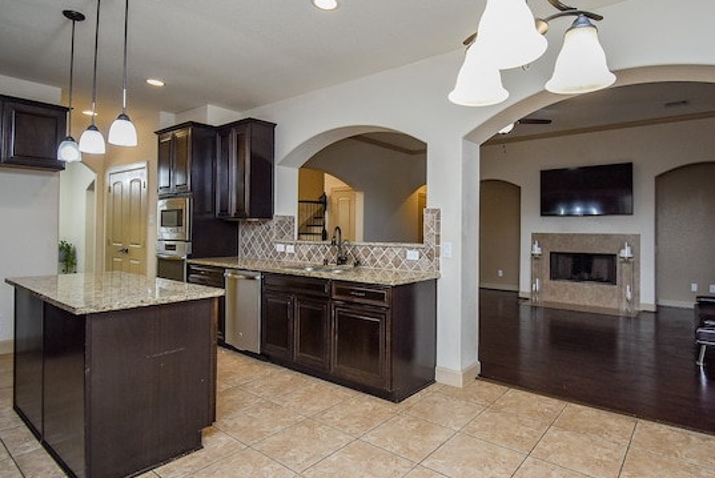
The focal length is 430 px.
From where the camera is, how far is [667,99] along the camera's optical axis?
5.24 metres

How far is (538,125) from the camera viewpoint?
6841 mm

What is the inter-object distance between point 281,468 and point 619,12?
11.3 ft

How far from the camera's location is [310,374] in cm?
374

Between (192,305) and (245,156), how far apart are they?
8.70 ft

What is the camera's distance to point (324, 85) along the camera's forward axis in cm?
442

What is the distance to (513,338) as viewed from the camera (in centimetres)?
493

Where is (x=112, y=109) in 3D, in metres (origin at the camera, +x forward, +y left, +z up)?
(5.56, 3.07, 1.62)

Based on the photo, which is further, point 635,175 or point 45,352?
point 635,175

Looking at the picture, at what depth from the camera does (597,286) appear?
693 cm

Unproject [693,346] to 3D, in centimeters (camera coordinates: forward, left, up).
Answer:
(451, -371, -119)

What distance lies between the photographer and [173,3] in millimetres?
2909

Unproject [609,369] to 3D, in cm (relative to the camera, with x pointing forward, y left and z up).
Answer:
(382, -234, -121)

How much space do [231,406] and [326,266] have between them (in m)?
1.63

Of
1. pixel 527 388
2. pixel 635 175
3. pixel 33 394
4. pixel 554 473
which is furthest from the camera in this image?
pixel 635 175

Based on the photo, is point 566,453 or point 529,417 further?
point 529,417

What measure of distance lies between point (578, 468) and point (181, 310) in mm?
2323

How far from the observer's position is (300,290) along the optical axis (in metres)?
3.71

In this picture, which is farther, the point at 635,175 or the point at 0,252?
the point at 635,175

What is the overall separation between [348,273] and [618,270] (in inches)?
209

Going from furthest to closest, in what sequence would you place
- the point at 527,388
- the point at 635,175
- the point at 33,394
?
the point at 635,175, the point at 527,388, the point at 33,394

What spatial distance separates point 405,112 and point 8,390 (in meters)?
3.89

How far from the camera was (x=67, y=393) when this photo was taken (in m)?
2.26
